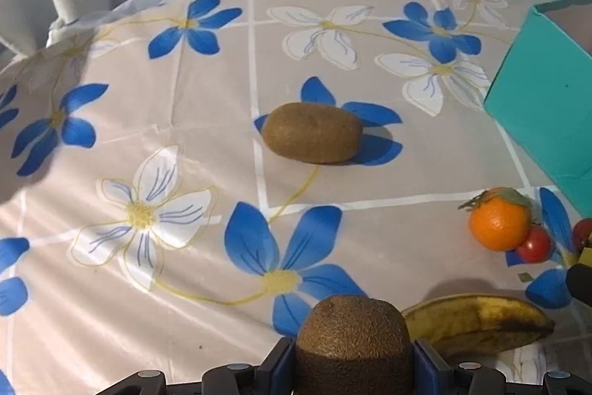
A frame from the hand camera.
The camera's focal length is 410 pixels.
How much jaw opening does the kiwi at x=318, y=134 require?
1.6 inches.

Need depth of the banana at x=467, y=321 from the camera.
8.4 inches.

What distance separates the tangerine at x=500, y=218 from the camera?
9.5 inches.

